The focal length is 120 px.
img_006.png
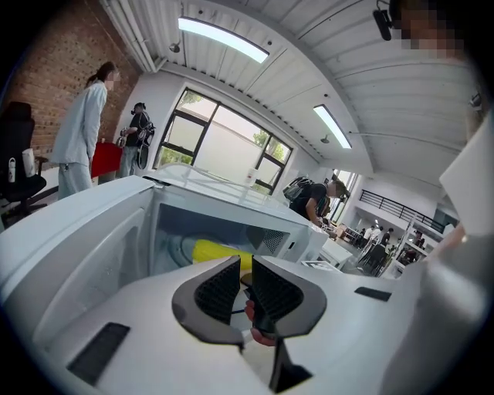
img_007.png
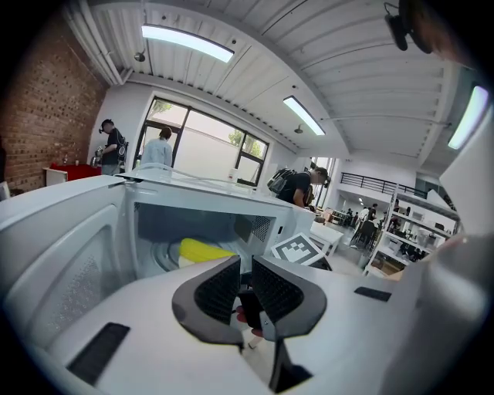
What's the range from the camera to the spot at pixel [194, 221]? 1.3 feet
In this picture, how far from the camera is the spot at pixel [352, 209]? 17.4 feet
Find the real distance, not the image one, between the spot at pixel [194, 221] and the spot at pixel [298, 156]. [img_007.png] 14.5 feet
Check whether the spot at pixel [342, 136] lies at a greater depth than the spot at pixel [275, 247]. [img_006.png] yes
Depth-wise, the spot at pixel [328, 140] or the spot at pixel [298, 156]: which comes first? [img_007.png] the spot at pixel [328, 140]
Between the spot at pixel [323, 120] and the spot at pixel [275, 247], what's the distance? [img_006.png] 7.3 feet
